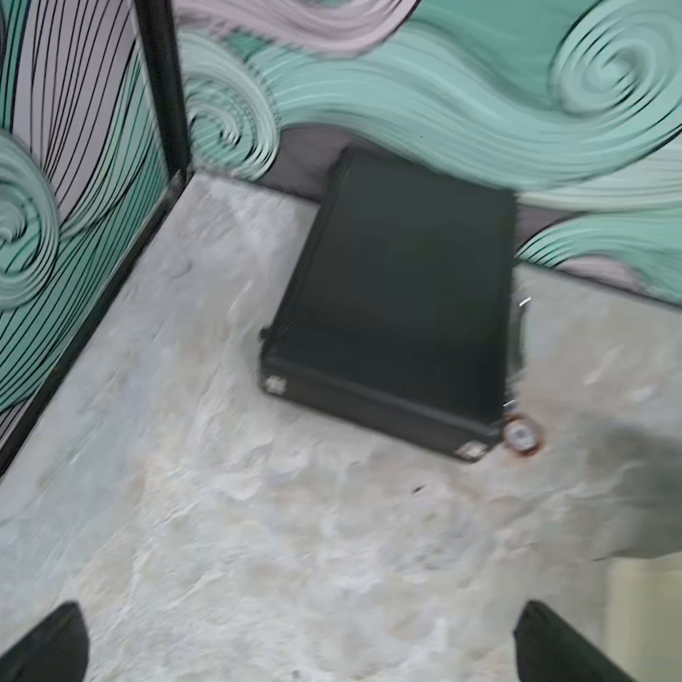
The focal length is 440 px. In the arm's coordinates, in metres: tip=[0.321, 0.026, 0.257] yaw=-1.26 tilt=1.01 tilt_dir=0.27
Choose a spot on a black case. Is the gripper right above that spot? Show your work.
Black case: pixel (384, 337)
Where the gripper would land: (280, 638)
Gap right in the picture ≈ 0.085 m
Gap up in the picture ≈ 0.205 m
Picture right, in the arm's axes = (cos(yaw), sin(yaw)) = (cos(-1.26), sin(-1.26)) = (0.306, -0.952)
Picture up, in the arm's axes = (-sin(yaw), cos(yaw)) = (0.952, 0.306)
Move = gap right * picture right + gap up * picture up = 0.085 * (0.306, -0.952) + 0.205 * (0.952, 0.306) = (0.221, -0.018) m
Goal = tip + move = (0.321, 0.026) + (0.221, -0.018) = (0.542, 0.008) m
Length of the move = sqrt(0.221^2 + (-0.018)^2) = 0.222 m
Lined up (within 0.02 m)? 0.222 >= 0.02, so no
